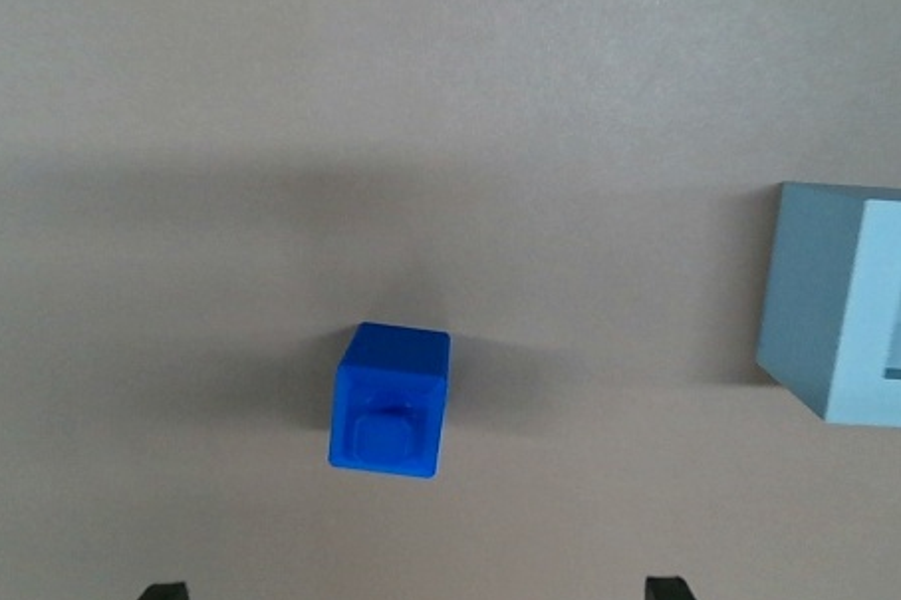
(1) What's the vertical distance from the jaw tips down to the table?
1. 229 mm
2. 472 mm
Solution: 1. 229 mm
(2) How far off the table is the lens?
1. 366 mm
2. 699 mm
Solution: 1. 366 mm
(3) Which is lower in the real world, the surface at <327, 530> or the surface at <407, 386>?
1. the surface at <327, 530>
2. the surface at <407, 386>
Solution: 1. the surface at <327, 530>
